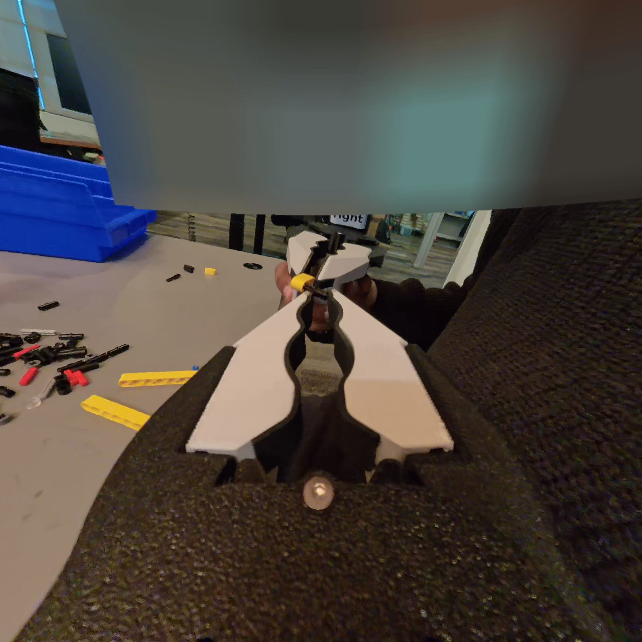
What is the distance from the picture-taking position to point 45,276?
31.8cm

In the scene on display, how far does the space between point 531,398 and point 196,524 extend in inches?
5.04

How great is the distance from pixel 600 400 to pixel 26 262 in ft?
1.745

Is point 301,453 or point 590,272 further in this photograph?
point 301,453

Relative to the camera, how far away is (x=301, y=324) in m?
0.106

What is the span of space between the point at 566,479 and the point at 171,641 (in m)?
0.121

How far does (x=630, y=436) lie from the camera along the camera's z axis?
83 millimetres

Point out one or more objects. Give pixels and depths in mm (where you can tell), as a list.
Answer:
- short black pin (319, 292)
- blue bin (52, 215): 333 mm

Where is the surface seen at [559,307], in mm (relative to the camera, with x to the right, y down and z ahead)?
(105, -6, 119)

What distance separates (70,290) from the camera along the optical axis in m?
0.304

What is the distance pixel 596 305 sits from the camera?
0.106 meters

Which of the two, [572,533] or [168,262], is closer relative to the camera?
[572,533]

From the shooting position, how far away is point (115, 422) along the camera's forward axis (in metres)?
0.181

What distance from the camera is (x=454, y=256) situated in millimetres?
4624

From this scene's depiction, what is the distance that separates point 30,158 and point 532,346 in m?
0.725

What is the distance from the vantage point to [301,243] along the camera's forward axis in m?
0.201

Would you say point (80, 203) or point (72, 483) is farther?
point (80, 203)

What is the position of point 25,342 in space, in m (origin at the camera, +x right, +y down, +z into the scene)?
(-0.245, 0.018, 0.223)
